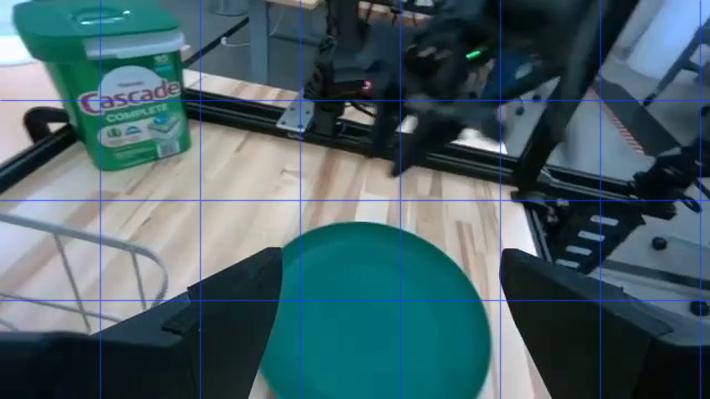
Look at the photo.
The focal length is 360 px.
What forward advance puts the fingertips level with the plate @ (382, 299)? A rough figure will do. 26 cm
